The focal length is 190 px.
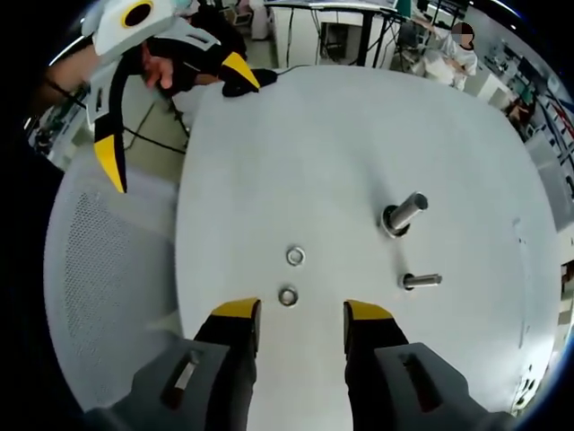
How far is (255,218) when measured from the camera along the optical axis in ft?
0.685

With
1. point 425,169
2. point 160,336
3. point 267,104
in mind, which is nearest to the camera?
point 160,336

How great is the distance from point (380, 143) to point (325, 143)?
0.274 ft

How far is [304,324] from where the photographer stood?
0.168 meters

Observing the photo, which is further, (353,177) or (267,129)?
(267,129)

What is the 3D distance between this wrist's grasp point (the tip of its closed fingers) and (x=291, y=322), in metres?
0.059

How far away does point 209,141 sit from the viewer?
25.7 centimetres

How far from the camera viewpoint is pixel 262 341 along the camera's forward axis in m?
0.163

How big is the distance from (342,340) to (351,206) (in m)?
0.145

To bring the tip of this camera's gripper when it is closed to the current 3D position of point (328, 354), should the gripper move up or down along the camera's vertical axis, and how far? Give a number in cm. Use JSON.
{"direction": "down", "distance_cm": 7.3}

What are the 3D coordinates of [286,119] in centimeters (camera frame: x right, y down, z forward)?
(-1.1, -15.2, 26.1)

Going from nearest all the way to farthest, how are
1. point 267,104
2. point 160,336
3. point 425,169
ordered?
point 160,336 → point 425,169 → point 267,104

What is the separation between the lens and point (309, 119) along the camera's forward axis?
259 mm

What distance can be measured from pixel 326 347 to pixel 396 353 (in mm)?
134

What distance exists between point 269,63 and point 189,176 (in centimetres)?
211.2

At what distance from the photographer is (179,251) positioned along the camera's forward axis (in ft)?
0.653

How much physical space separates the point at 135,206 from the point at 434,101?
1.989 feet

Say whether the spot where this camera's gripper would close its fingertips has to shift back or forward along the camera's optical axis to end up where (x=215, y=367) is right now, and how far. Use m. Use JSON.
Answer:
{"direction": "back", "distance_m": 0.075}

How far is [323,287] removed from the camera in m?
0.180

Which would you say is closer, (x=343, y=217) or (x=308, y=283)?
(x=308, y=283)

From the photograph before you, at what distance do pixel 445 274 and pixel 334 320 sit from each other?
0.148 metres

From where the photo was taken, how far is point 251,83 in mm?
149

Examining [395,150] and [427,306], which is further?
[395,150]

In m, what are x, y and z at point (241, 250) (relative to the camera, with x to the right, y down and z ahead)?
(-0.056, 0.032, 0.197)

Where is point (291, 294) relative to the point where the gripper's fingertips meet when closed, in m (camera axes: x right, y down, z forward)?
(-0.006, 0.013, 0.054)

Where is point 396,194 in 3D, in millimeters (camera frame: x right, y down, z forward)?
(128, -32, 211)

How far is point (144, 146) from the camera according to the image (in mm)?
1201
